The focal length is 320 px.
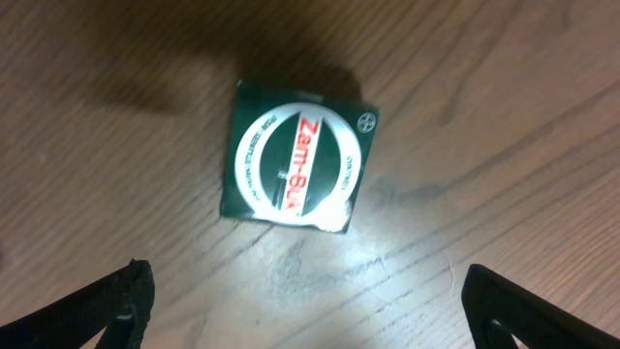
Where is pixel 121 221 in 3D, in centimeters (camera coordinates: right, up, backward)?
(-9.7, -2.5, -16.3)

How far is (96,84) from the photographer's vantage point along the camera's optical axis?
142 millimetres

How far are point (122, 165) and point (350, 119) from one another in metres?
0.11

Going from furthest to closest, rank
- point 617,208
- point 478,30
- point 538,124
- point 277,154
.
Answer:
1. point 617,208
2. point 538,124
3. point 478,30
4. point 277,154

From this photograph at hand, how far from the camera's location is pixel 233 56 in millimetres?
146

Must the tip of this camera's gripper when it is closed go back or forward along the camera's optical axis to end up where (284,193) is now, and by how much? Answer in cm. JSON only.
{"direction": "forward", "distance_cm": 4.8}

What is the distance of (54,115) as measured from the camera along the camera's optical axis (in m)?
0.14

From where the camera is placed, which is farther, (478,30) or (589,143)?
(589,143)

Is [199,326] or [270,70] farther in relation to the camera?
[199,326]

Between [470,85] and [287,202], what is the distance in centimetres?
11.5

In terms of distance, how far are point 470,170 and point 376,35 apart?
0.09 meters

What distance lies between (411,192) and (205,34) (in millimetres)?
135

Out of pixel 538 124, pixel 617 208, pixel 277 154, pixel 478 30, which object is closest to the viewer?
pixel 277 154

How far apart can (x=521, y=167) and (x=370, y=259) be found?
0.346 feet

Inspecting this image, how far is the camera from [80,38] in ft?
0.45

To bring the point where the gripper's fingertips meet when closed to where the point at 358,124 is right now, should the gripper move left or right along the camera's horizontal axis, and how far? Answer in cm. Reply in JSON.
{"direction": "right", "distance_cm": 2.3}

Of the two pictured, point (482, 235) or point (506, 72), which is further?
point (482, 235)

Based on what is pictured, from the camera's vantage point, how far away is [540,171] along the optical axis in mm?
189

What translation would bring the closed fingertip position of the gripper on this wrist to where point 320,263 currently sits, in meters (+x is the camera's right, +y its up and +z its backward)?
(0.008, -0.019, -0.093)

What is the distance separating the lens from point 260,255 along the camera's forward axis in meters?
0.18

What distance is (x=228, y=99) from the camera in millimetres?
152

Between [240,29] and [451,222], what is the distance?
16.0 centimetres

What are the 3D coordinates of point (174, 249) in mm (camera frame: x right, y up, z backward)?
(-73, -42, -172)

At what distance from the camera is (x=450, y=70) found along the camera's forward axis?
0.16m

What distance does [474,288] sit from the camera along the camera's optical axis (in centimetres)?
9.0

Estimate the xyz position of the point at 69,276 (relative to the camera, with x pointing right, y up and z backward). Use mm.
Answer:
(-129, -56, -169)

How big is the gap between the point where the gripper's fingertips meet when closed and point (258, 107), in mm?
74
